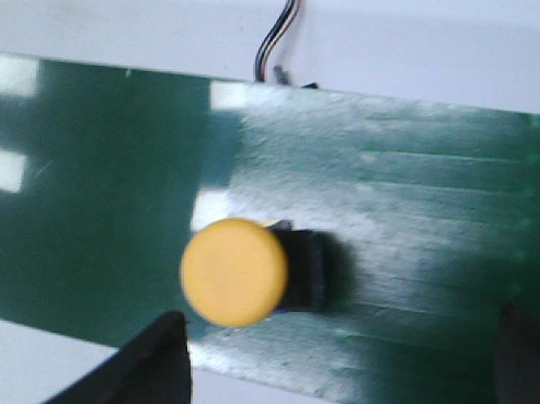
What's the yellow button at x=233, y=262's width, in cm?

~3.8 cm

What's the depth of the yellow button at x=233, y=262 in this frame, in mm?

~181 mm

